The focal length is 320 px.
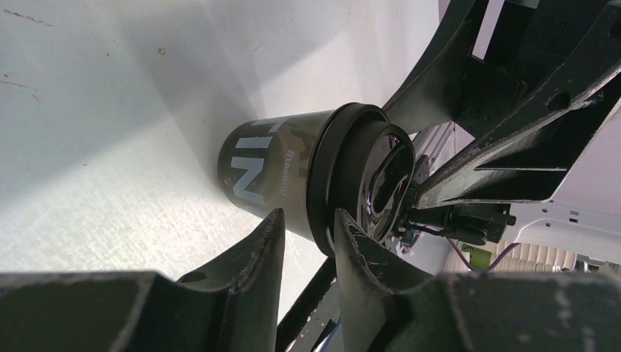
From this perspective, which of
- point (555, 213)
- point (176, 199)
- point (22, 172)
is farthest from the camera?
point (555, 213)

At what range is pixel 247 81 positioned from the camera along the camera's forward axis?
23.1 cm

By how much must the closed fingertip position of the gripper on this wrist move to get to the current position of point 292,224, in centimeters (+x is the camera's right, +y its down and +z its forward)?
(-0.9, 0.8, 2.1)

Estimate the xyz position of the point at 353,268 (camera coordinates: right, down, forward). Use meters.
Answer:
(0.011, 0.024, 0.083)

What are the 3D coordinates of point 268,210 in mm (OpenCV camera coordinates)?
(-25, 19, 182)

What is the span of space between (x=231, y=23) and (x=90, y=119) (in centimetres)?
11.0

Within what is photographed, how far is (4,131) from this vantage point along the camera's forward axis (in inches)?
5.17

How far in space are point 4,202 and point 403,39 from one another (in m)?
0.46

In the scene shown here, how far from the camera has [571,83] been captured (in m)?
0.14

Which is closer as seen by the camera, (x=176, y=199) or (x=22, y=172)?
(x=22, y=172)

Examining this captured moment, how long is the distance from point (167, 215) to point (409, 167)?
0.15 m

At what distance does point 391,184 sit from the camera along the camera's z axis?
0.18 meters

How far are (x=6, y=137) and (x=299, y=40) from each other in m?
0.21

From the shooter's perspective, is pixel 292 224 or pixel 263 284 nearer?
pixel 263 284

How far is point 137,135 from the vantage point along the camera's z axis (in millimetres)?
174

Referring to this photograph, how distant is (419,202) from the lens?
17.0 cm

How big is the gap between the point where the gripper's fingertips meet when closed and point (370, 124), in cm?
5.7

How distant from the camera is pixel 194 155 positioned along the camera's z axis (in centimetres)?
20.4

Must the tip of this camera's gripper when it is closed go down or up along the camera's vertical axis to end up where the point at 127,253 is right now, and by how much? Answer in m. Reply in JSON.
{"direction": "down", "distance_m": 0.026}

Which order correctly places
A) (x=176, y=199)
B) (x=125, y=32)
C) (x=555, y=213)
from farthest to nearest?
(x=555, y=213)
(x=176, y=199)
(x=125, y=32)

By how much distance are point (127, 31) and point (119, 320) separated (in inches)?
7.02

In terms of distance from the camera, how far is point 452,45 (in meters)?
0.20

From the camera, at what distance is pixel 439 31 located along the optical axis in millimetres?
204

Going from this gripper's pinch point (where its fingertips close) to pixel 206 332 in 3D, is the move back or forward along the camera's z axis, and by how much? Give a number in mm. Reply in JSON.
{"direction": "back", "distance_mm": 100}

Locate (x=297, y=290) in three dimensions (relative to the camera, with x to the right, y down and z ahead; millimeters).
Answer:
(-15, 114, 316)

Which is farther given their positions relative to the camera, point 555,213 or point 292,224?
point 555,213

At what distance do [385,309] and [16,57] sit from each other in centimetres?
17.4
